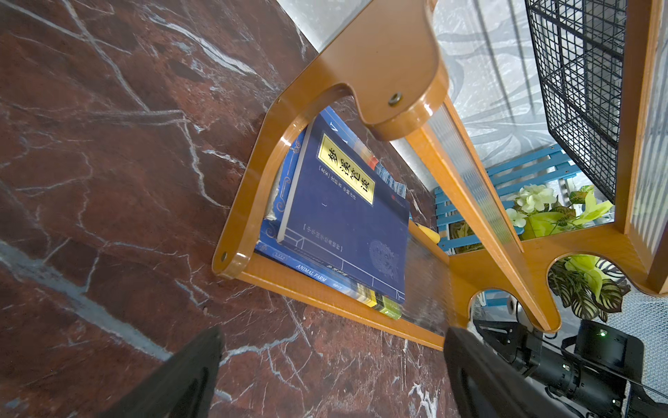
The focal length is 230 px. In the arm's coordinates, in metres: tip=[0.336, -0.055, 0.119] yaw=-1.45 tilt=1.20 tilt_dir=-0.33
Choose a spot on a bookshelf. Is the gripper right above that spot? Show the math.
Bookshelf: at (394, 54)
Going straight down, the gripper lands at: (214, 346)
Error right in the image ≈ -0.012 m (as if seen from straight overhead; perspective puts the point's pixel right of the landing spot)
Error up in the image ≈ 0.114 m
Image right, in the arm's axes = (cos(yaw), sin(yaw)) = (cos(-1.45), sin(-1.45)) = (0.121, -0.993)
Image up, in the arm's axes = (-sin(yaw), cos(yaw)) = (0.993, 0.121)
Move = error right · image right + error up · image up = -0.012 · (0.121, -0.993) + 0.114 · (0.993, 0.121) = (0.112, 0.026) m
Goal = tip + move = (0.336, -0.055) + (0.112, 0.026) = (0.448, -0.029) m
Distance to move = √(0.112² + 0.026²) = 0.115 m
Lined up (within 0.02 m)? 0.115 ≥ 0.02, so no
